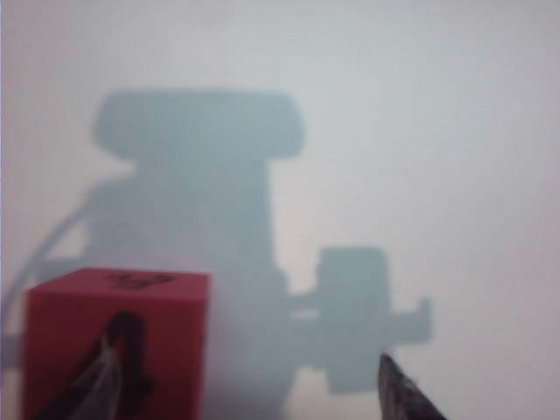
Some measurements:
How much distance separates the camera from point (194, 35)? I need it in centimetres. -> Roughly 16.9 cm.
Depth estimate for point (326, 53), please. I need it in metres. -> Roughly 0.178 m.
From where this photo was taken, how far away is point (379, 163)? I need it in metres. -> Roughly 0.181 m.
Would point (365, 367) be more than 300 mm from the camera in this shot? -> No.
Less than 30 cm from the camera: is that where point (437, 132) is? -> Yes.
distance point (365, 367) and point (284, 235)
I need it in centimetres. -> Roughly 7.0 cm.
